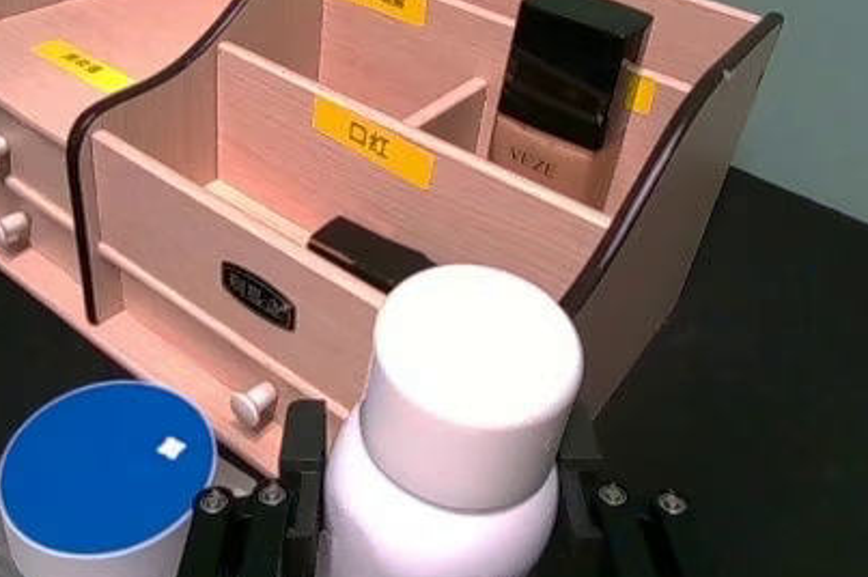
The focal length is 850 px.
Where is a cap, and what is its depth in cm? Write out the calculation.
Location: (477, 371)
Edges: (450, 508), (493, 270)
Size in the image = √((493 - 450)² + (508 - 270)²) = 242 px
True size ≈ 3.9 cm
Distance = focal length · true size / size in the image = 850 · 3.9 / 242 = 13.7 cm
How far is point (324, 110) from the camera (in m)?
0.29
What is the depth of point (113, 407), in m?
0.23
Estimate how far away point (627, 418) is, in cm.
31.5
